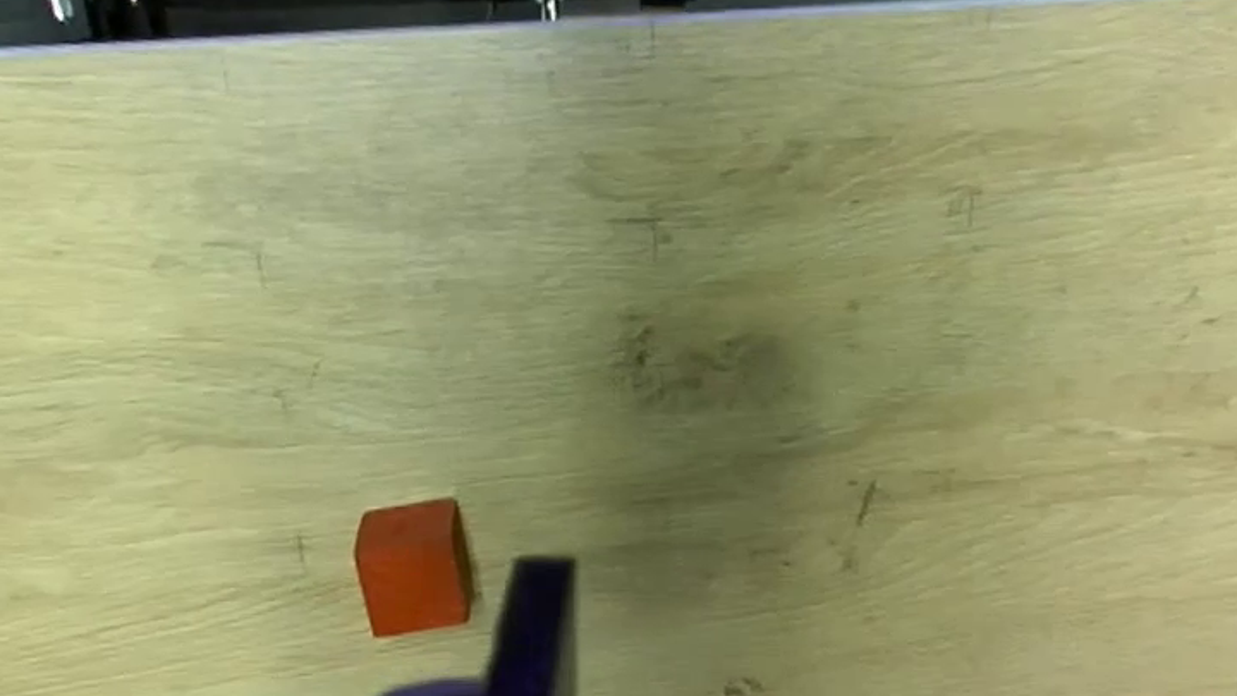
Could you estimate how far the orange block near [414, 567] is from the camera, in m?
0.507 meters
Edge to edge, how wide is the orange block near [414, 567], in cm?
4.5 centimeters
